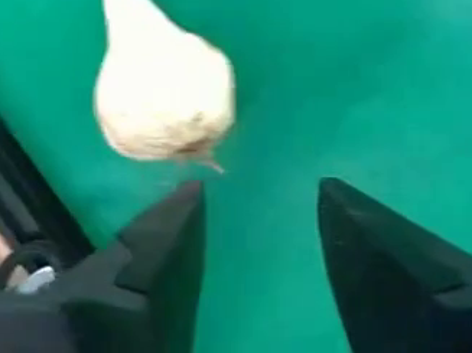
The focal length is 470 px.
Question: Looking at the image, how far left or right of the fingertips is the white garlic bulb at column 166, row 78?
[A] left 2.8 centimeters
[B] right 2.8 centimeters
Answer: A

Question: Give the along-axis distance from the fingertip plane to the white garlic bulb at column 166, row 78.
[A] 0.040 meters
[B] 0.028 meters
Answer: A

